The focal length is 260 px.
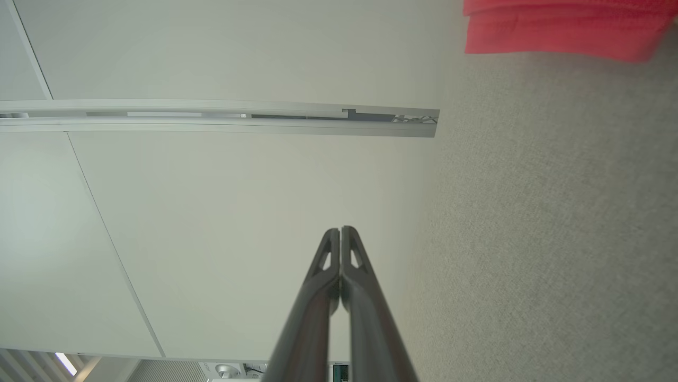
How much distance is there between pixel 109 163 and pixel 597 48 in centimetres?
94.3

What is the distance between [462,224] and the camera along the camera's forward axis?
284mm

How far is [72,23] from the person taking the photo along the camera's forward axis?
23.16 inches

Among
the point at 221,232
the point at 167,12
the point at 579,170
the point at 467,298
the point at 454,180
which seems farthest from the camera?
the point at 221,232

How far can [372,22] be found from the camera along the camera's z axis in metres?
0.582

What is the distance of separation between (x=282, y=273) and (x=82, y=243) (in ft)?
2.048

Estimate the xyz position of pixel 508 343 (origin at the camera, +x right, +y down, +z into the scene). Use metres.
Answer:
(0.134, 0.105, 0.200)

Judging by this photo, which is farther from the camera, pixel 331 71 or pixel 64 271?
pixel 64 271

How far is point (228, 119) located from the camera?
2.050 feet

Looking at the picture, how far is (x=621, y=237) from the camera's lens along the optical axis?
0.122m

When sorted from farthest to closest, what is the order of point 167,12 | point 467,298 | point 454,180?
point 167,12, point 454,180, point 467,298

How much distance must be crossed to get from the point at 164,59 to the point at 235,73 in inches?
6.85

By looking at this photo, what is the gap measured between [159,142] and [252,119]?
0.271 meters

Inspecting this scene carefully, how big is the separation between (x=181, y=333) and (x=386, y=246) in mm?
839

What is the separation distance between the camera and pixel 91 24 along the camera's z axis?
0.593 meters

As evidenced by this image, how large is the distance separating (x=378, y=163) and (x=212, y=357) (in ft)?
3.251

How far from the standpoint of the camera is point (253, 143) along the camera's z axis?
678 millimetres

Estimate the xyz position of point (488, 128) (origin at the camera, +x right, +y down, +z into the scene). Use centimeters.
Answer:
(14.1, -7.7, 24.4)

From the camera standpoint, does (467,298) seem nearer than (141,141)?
Yes

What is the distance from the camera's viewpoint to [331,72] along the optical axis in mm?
639

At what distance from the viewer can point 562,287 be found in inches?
6.12

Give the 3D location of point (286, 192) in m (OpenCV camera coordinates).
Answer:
(-0.150, -0.050, 0.753)

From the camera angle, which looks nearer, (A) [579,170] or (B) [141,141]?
(A) [579,170]
